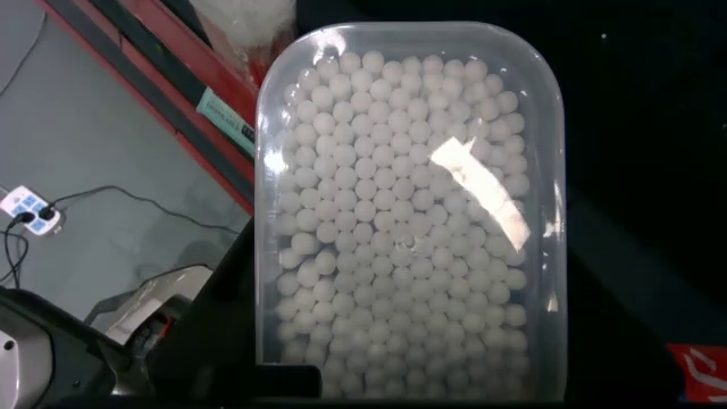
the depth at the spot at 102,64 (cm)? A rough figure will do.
The depth is 143 cm.
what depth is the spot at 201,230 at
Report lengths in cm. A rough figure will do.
I'd say 128 cm.
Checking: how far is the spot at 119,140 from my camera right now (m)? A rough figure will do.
The camera is 1.37 m from the spot at 119,140.
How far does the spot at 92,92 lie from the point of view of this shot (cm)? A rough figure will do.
Somewhere near 141 cm.
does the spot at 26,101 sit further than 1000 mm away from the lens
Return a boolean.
True
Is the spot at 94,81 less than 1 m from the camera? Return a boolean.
False
